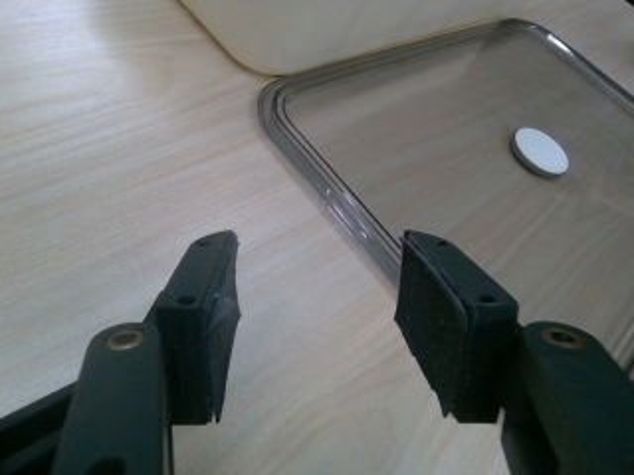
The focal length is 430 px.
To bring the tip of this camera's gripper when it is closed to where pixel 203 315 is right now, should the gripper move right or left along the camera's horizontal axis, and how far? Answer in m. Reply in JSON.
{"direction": "left", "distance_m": 0.018}

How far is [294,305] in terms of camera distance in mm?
160

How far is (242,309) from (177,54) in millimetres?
138

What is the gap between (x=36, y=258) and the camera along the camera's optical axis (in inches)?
5.34

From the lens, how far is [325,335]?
15.8 cm

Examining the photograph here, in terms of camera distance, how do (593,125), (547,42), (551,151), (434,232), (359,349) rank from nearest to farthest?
1. (359,349)
2. (434,232)
3. (551,151)
4. (593,125)
5. (547,42)

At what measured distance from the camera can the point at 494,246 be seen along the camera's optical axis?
215mm

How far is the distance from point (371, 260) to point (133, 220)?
0.317 feet

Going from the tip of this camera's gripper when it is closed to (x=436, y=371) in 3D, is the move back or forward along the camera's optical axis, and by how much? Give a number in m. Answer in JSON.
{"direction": "back", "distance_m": 0.027}

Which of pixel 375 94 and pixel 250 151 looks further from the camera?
pixel 375 94

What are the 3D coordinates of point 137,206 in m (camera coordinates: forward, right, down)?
(0.159, -0.069, -0.012)

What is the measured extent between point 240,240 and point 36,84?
0.11 meters

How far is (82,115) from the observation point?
0.17m

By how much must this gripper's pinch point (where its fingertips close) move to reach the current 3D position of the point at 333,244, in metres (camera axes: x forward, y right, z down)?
(0.067, 0.008, -0.005)

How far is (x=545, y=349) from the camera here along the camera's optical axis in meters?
0.07

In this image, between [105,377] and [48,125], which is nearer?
[105,377]

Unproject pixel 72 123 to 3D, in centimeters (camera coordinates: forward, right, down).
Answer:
(16.7, -10.0, -4.7)

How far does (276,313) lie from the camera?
156 millimetres

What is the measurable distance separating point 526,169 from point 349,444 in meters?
0.19

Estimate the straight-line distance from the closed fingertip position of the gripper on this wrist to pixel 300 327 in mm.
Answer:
49

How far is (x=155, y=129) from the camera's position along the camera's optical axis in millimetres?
180

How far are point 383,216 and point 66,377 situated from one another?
0.14m

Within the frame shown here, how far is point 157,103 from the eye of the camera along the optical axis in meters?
0.19

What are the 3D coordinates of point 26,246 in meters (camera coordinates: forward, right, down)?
(0.136, -0.098, 0.003)

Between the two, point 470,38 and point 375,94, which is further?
point 470,38

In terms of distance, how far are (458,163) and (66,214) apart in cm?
19.3

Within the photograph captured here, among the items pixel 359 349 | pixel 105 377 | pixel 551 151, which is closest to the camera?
pixel 105 377
